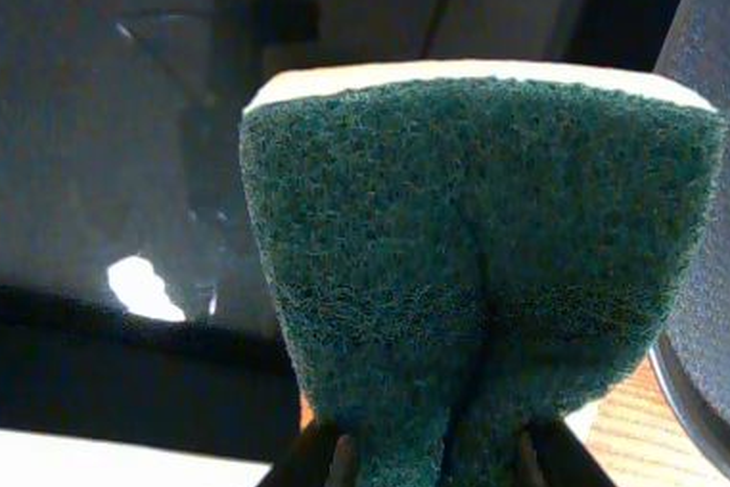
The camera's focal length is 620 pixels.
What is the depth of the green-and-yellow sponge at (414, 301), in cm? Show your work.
Actual span ≈ 5.2 cm
Edges: (274, 301), (673, 301)
Span in the image = 673 − 274 = 399 px
Depth = focal length × actual span ÷ span in the image = 620 × 5.2 ÷ 399 = 8.1 cm
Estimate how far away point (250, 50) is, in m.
0.183
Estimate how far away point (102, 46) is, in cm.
17.3
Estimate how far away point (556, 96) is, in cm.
7.3
